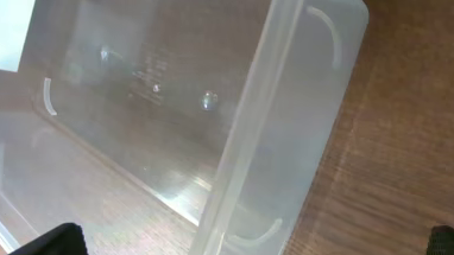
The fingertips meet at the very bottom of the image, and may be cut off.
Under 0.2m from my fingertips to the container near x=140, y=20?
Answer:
No.
